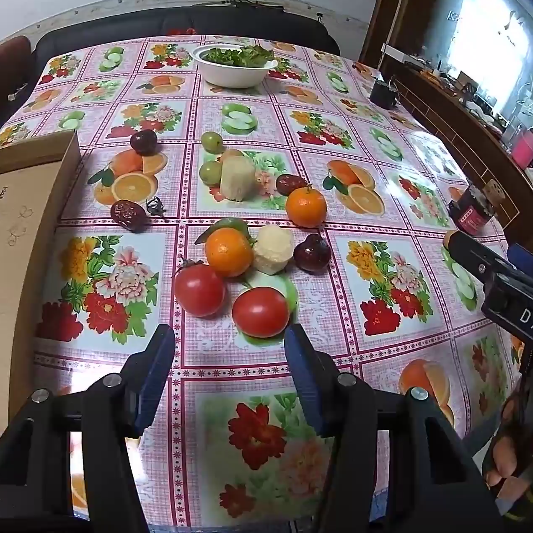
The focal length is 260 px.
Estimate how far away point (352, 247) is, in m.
0.216
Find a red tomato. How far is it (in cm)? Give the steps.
Position in the image: (261, 314)
Opposite edges: (231, 312), (288, 312)
Size in the image = 288 - 231 = 57 px
True size ≈ 3.5 cm
Distance = focal length · true size / size in the image = 260 · 3.5 / 57 = 16.0 cm
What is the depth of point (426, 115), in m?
0.752
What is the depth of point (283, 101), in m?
0.351
